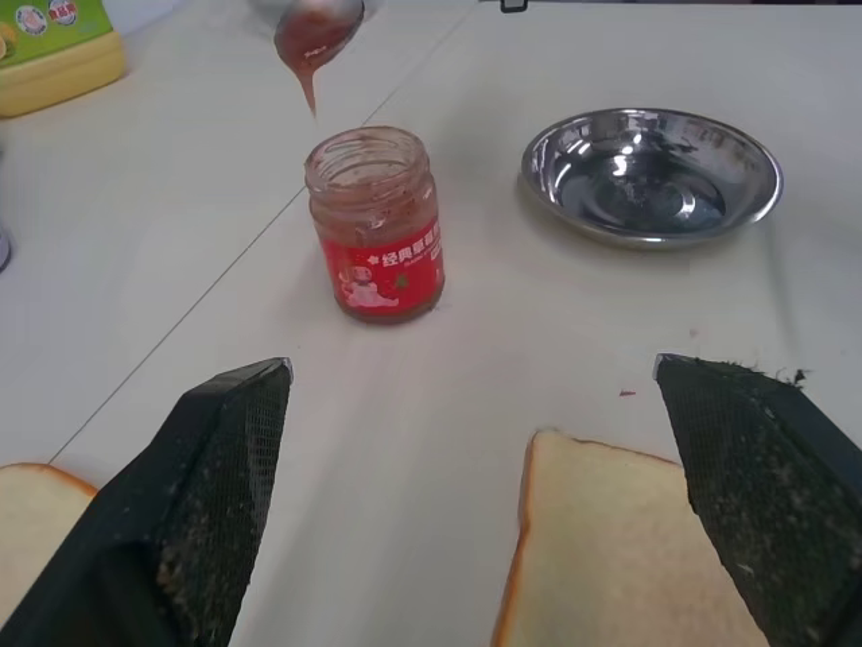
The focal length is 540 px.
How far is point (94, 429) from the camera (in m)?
0.245
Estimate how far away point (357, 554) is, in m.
0.194
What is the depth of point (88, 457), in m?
0.234
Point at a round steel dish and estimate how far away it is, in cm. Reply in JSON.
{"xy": [538, 150], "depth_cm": 32.7}
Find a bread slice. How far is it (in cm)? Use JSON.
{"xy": [635, 551], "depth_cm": 18.0}
